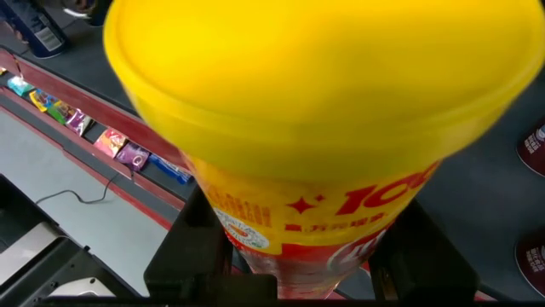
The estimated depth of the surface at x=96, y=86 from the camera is 44 centimetres.
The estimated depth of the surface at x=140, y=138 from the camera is 40 centimetres.
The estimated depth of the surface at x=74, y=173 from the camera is 150 centimetres.
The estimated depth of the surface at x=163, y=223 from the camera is 120 centimetres.
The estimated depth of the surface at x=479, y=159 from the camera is 30 centimetres.
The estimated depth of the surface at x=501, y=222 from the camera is 26 centimetres.
